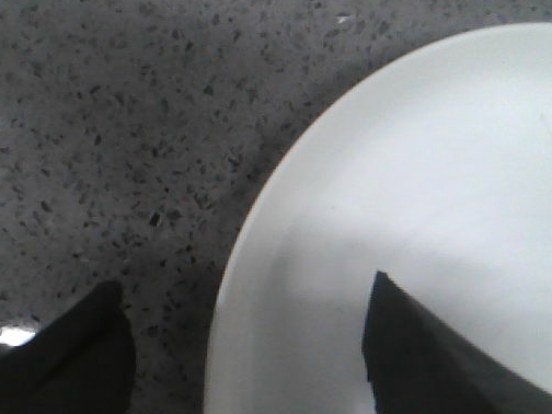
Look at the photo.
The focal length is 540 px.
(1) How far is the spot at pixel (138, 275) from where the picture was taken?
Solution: The spot at pixel (138, 275) has a depth from the camera of 139 millimeters.
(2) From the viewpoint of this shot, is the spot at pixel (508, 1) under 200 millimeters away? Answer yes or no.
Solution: yes
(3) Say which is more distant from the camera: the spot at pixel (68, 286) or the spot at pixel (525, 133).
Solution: Between the spot at pixel (68, 286) and the spot at pixel (525, 133), the more distant from the lens is the spot at pixel (525, 133).
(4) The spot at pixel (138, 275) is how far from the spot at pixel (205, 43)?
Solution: Straight-line distance, the spot at pixel (205, 43) to the spot at pixel (138, 275): 66 millimeters.
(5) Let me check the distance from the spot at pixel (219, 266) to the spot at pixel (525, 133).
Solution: Measured in 3D, the distance from the spot at pixel (219, 266) to the spot at pixel (525, 133) is 95 millimeters.
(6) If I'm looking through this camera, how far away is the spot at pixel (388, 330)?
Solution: From where the picture was taken, the spot at pixel (388, 330) is about 108 millimeters away.
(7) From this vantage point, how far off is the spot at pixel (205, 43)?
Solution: The camera is separated from the spot at pixel (205, 43) by 147 millimeters.
